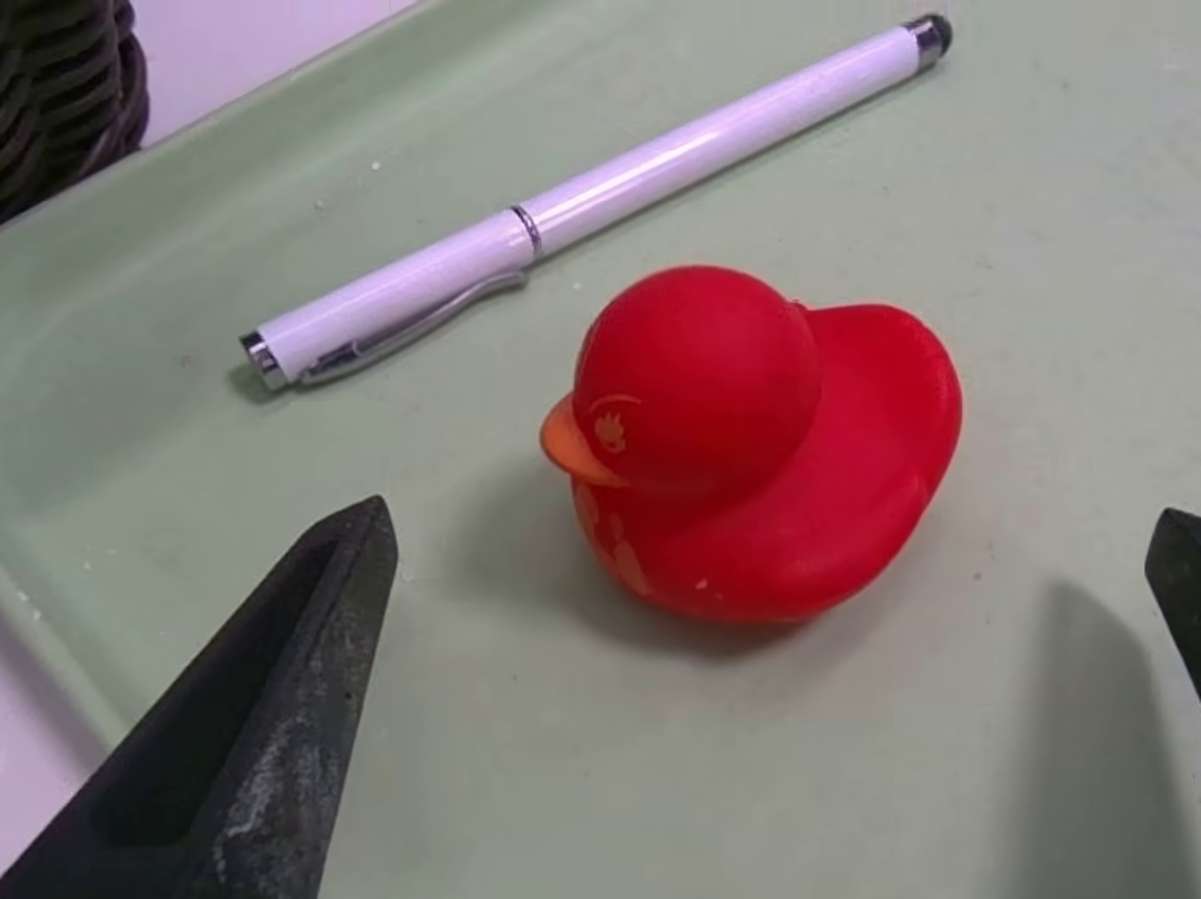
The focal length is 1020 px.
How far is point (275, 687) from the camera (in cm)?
8.8
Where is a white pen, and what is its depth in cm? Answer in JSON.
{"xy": [368, 319], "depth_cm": 15.3}
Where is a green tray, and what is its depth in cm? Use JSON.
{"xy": [835, 860], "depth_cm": 11.9}
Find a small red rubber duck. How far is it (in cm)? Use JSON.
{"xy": [751, 433], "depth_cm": 10.9}
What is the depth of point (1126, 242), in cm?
17.0
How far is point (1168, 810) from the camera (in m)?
0.122
